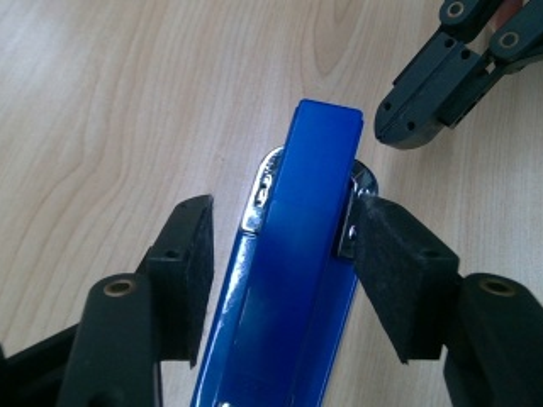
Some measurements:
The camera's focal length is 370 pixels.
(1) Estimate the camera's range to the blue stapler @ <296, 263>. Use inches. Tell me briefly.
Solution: The blue stapler @ <296, 263> has a depth from the camera of 4.7 in.
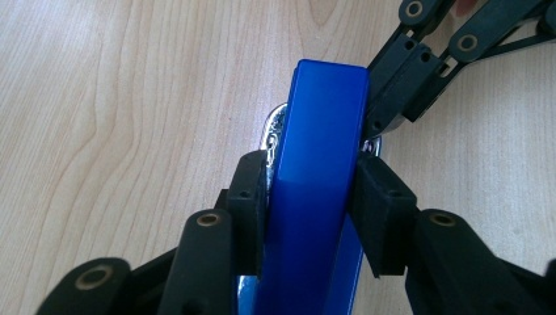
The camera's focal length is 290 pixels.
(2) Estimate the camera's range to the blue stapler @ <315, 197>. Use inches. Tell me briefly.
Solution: The blue stapler @ <315, 197> has a depth from the camera of 3.0 in.
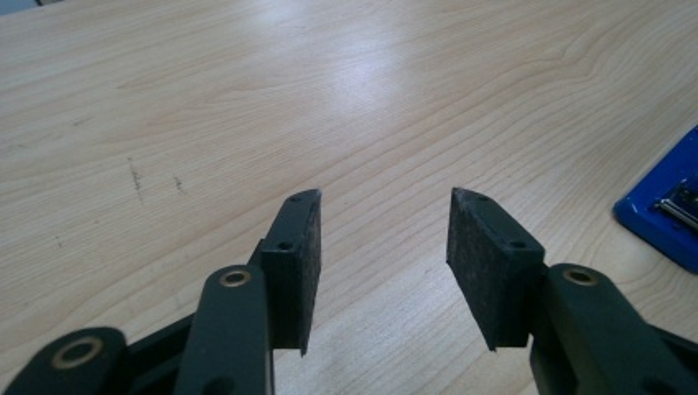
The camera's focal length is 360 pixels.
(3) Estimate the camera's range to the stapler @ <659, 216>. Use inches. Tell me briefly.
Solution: The stapler @ <659, 216> has a depth from the camera of 6.7 in.
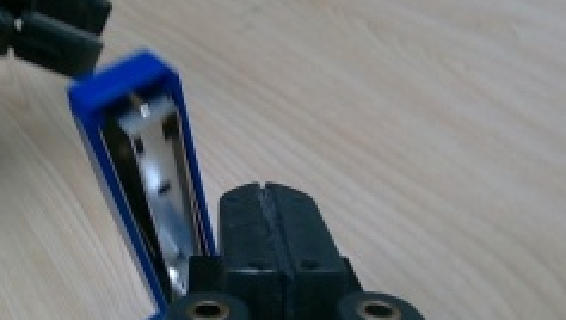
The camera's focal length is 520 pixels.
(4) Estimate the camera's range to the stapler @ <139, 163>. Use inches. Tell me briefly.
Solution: The stapler @ <139, 163> has a depth from the camera of 4.5 in.
